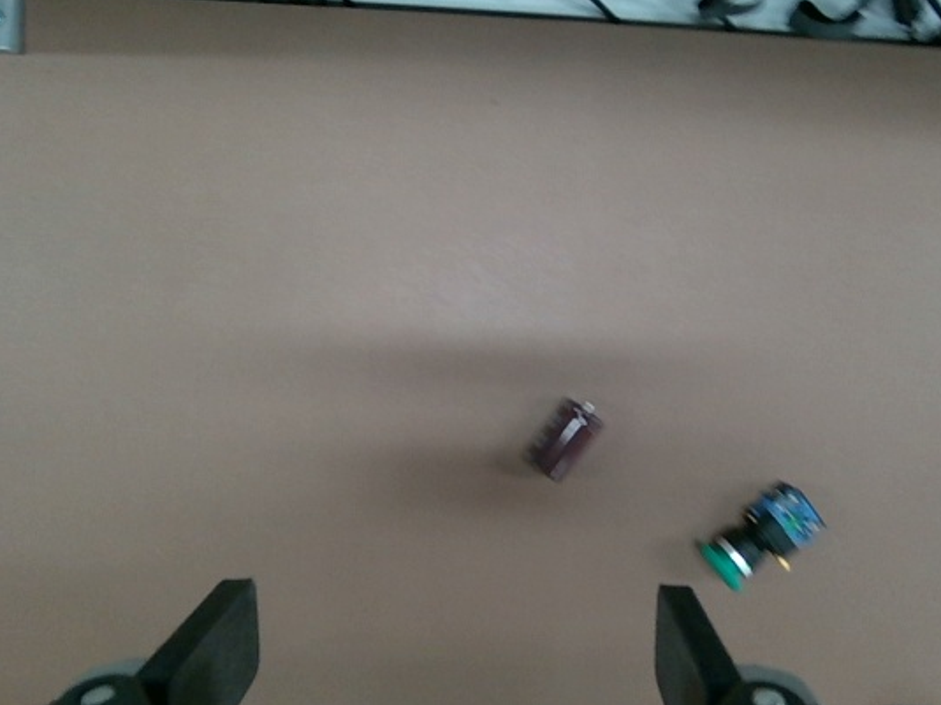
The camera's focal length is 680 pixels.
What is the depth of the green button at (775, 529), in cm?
46.7
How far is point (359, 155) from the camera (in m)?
0.467
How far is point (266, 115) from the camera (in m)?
0.466
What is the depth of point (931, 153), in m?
0.470
